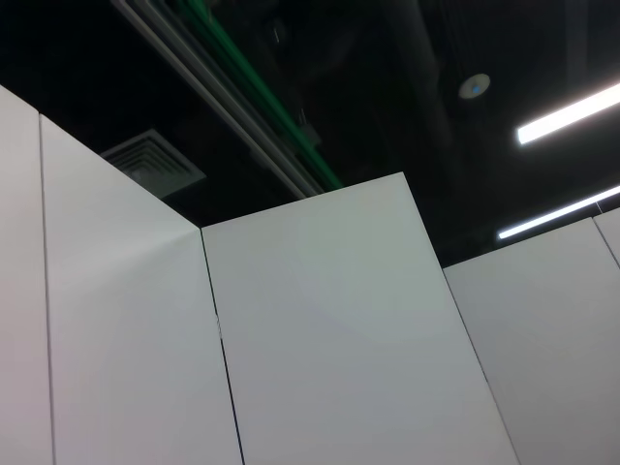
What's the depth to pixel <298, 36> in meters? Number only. 2.84
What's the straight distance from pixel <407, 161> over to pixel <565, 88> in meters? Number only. 1.04
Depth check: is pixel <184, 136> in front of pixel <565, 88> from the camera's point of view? yes
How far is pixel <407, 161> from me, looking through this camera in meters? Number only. 3.89
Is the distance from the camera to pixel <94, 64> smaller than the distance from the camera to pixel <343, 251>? no
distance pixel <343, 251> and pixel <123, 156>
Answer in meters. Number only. 2.21
